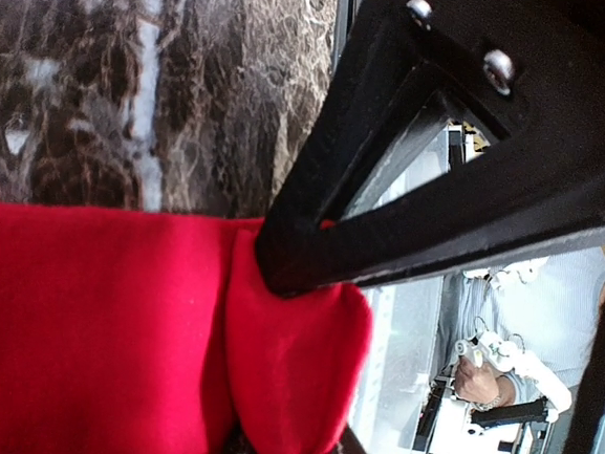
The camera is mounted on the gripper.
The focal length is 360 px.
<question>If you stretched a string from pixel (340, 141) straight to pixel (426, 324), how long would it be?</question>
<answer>~39.8 cm</answer>
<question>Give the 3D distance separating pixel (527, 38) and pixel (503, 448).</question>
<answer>~363.3 cm</answer>
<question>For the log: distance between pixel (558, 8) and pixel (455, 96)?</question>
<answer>~3.8 cm</answer>
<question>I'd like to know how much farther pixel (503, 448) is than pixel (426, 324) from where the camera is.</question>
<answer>~206.3 cm</answer>
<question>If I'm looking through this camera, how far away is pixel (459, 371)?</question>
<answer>~77.7 cm</answer>
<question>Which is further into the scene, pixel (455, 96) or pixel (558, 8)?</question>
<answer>Pixel (455, 96)</answer>
